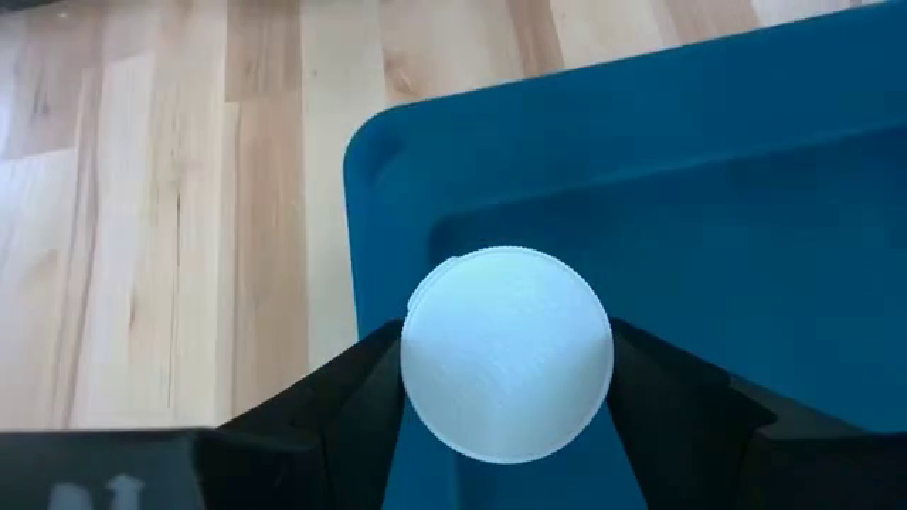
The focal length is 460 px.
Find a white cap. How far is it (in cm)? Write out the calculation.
Position in the image: (508, 346)
Endpoints: (507, 247), (507, 462)
Apparent size = 462 - 247 = 215 px
Actual size ≈ 4.4 cm
Distance = focal length × actual size / apparent size = 460 × 4.4 / 215 = 9.4 cm
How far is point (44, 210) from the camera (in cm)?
24.2
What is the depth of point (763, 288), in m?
0.18
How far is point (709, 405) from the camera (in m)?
0.06
